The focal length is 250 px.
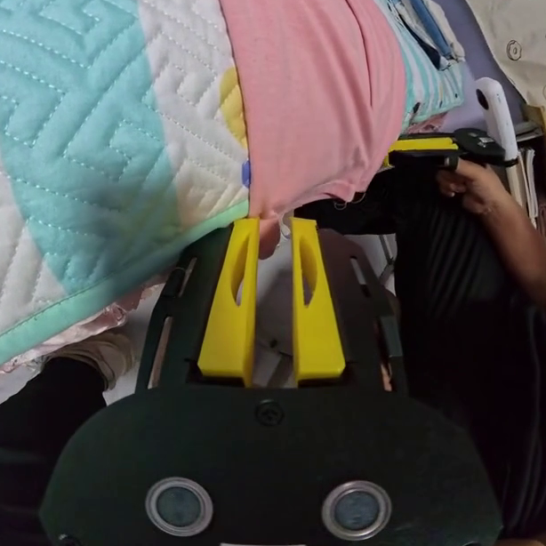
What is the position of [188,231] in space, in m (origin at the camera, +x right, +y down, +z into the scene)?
(-0.058, -0.027, 0.164)

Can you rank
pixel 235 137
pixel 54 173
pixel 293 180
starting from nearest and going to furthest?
pixel 54 173, pixel 235 137, pixel 293 180

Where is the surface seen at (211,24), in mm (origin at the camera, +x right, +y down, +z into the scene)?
(-41, -151, 103)

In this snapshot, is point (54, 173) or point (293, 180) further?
point (293, 180)

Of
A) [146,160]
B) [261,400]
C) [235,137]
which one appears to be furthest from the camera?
[235,137]

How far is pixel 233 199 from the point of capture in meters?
0.18

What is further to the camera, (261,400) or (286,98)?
(286,98)

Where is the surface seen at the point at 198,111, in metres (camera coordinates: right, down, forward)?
(-0.045, -0.092, 0.123)

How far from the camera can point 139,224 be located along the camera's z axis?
12.9 cm

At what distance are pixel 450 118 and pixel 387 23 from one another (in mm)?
1078

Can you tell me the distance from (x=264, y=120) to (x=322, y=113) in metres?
0.07

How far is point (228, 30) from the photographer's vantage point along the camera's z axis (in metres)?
0.11

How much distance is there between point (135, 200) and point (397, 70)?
1.394 ft

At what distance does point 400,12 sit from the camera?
48.2 centimetres

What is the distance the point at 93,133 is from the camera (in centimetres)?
8.6

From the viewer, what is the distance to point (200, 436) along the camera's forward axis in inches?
1.98

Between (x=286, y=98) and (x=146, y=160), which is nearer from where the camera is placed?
(x=146, y=160)

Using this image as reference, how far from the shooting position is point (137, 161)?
10.9 centimetres

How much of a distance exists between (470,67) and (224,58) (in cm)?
142.4

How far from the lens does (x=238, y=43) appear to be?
0.12m

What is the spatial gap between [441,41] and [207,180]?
3.255 ft

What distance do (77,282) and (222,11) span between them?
0.630 ft

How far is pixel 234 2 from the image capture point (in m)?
0.10
